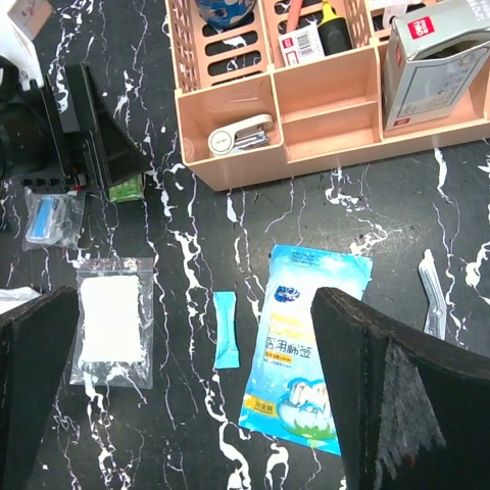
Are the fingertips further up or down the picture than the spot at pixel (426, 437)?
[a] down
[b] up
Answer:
[b]
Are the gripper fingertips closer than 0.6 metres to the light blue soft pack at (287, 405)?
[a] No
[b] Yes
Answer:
[b]
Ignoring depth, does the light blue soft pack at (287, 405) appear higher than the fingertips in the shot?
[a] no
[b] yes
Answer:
[a]
